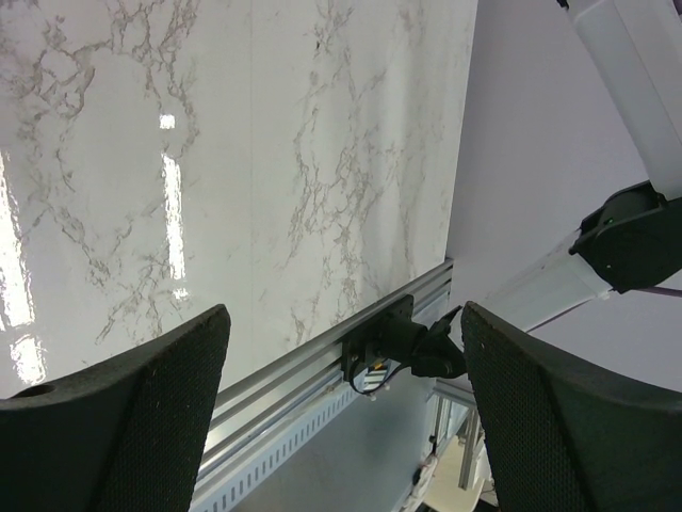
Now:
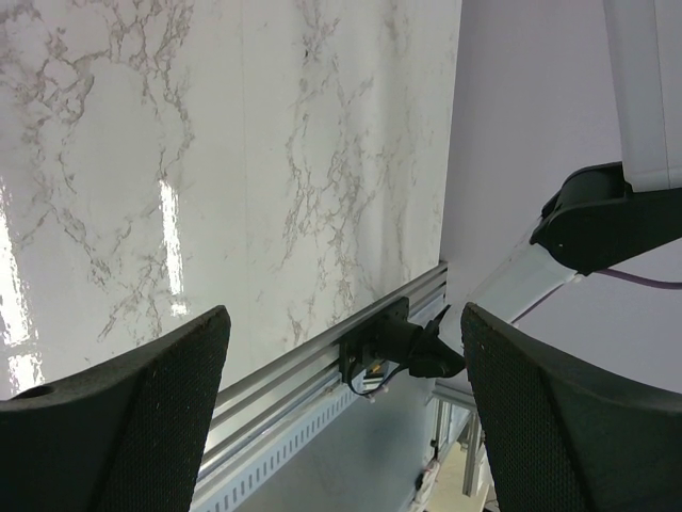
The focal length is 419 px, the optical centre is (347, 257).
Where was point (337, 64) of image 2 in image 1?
[349, 56]
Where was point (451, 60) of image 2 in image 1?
[465, 52]
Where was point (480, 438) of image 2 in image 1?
[478, 434]
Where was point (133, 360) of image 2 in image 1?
on the gripper
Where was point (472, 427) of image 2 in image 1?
[471, 422]
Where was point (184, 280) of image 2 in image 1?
[186, 279]
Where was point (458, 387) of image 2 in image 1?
[459, 385]
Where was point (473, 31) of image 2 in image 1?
[489, 23]
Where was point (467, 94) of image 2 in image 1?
[480, 88]
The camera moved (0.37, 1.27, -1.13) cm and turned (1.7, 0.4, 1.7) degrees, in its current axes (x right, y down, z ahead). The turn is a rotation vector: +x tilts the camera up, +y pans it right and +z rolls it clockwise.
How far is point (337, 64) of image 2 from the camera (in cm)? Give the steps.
In image 1: (349, 56)
Lens distortion: small
Without the rotation = (349, 56) rotated by (-1.7, -0.4, -1.7) degrees = (340, 71)
Disparity in y = 71 − 64 = 7 px, too small to triangulate
Estimated depth ≈ 45.2 cm
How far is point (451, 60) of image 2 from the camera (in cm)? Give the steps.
In image 1: (465, 52)
Lens distortion: small
Without the rotation = (465, 52) rotated by (-1.7, -0.4, -1.7) degrees = (454, 64)
Disparity in y = 64 − 60 = 4 px, too small to triangulate
Estimated depth ≈ 72.0 cm
